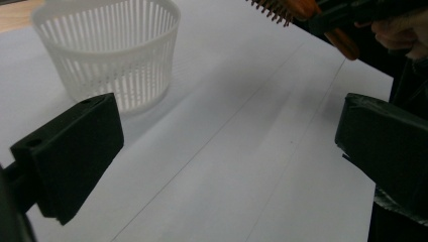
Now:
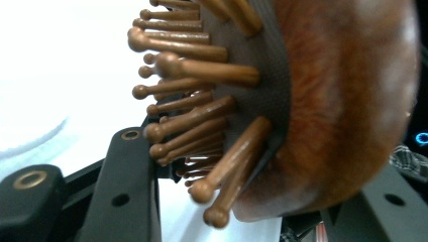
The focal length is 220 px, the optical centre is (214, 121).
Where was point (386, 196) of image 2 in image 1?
moved
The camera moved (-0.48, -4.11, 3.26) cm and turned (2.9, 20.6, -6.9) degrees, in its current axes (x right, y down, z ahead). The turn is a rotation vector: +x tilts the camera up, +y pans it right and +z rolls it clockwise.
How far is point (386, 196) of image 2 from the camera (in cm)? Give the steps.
Same point in image 1: it moved, so can't triangulate
Estimated depth ≈ 5.8 cm
